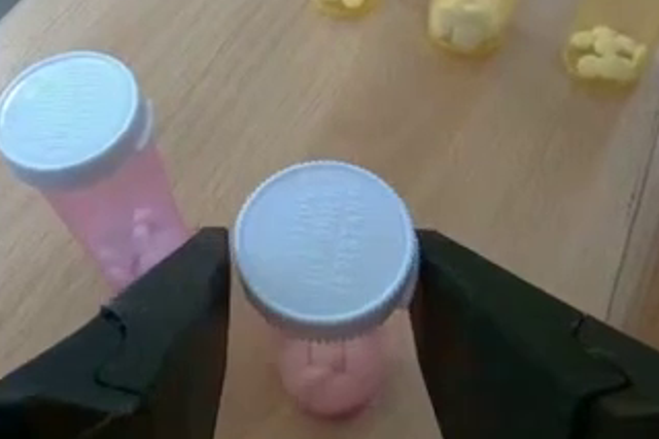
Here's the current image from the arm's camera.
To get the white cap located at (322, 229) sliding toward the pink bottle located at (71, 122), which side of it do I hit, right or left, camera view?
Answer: right
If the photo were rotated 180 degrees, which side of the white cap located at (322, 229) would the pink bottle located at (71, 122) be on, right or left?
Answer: right
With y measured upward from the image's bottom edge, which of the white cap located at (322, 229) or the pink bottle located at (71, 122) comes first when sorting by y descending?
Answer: the pink bottle
